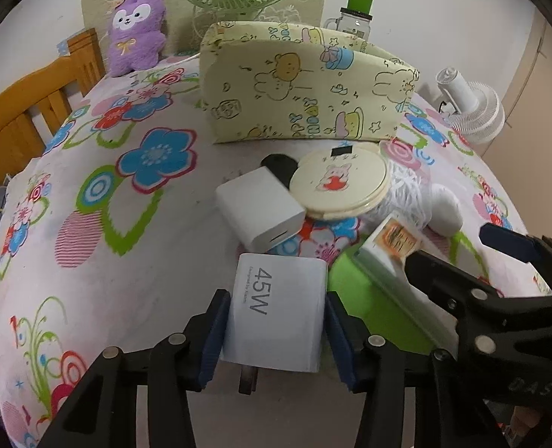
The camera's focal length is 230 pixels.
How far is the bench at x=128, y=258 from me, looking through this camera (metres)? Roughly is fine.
0.14 metres

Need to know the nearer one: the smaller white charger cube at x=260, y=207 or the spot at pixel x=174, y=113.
the smaller white charger cube at x=260, y=207

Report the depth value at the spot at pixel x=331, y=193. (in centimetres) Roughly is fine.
15 centimetres

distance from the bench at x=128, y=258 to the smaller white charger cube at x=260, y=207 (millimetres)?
99 millimetres

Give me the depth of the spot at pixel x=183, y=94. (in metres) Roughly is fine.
0.27 metres

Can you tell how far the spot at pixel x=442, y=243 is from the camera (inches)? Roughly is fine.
7 inches

